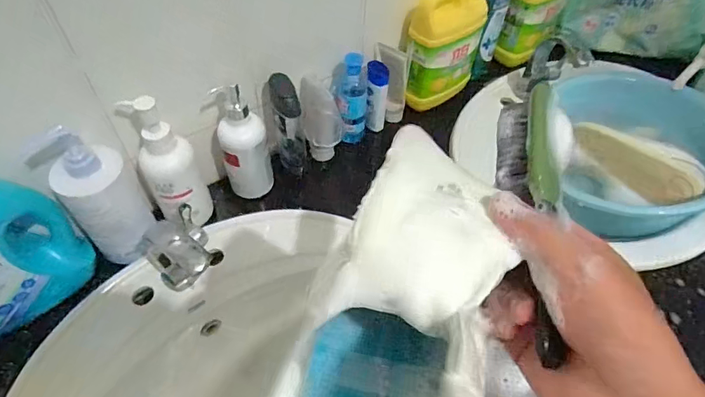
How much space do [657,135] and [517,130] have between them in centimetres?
64.2

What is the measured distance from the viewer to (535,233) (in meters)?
0.225

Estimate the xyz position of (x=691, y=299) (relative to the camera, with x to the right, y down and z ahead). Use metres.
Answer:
(0.492, 0.147, 0.652)

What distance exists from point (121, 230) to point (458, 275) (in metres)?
0.504

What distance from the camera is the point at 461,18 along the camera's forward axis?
0.723 meters

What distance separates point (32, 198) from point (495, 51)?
81.0cm

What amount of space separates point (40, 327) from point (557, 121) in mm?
636

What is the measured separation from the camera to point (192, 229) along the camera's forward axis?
0.591m

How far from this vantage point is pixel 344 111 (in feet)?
2.418

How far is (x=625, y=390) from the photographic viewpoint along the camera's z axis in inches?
7.70

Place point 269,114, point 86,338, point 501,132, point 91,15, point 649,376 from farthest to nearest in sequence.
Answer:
point 269,114
point 86,338
point 91,15
point 501,132
point 649,376

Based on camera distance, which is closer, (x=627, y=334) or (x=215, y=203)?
(x=627, y=334)

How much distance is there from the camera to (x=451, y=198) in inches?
9.45

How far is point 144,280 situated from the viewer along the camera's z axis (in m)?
0.612

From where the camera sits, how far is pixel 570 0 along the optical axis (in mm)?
871

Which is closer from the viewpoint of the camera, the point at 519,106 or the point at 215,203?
the point at 519,106

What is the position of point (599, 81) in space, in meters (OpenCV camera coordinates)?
(0.448, -0.212, 0.817)

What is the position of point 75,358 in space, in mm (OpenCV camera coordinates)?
(-339, 196, 551)

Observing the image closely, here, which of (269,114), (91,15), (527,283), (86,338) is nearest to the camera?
(527,283)

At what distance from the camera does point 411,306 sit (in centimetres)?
21.1

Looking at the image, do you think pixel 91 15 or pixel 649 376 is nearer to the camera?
pixel 649 376

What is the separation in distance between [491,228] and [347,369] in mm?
109

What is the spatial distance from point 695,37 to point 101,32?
100.2 centimetres
